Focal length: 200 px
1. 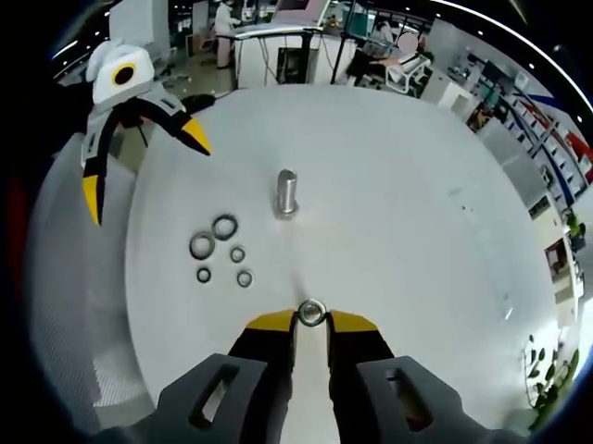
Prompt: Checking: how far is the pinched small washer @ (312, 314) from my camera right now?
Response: I'd say 11.6 cm.

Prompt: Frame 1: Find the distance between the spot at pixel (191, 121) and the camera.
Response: Its depth is about 17.6 cm.

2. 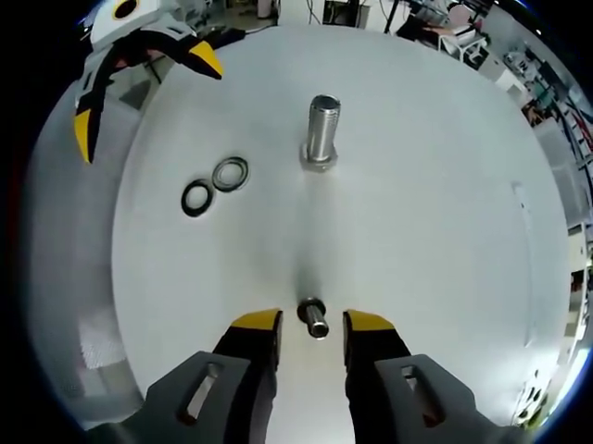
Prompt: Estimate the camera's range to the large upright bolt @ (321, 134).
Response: Close to 12.6 cm.

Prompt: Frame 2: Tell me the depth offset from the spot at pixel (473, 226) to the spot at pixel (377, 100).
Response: The gap is 3.6 cm.

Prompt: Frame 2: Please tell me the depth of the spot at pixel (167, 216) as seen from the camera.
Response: Somewhere near 15.2 cm.

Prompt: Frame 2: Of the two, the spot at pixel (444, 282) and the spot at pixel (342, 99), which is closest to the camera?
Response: The spot at pixel (444, 282) is nearer.

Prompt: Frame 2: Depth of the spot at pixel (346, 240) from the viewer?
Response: 15.1 cm from the camera.

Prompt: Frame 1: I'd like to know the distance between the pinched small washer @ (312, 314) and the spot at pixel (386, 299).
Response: Roughly 13.2 cm in a straight line.

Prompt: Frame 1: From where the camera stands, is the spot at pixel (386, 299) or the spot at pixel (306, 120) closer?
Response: That would be the spot at pixel (386, 299).

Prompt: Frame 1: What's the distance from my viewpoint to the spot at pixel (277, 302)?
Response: Looks like 19.3 cm.

